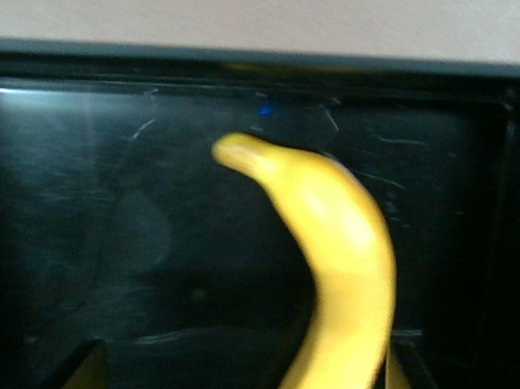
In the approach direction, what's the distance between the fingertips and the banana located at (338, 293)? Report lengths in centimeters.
4.3 centimeters
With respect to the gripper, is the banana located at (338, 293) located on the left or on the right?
Right
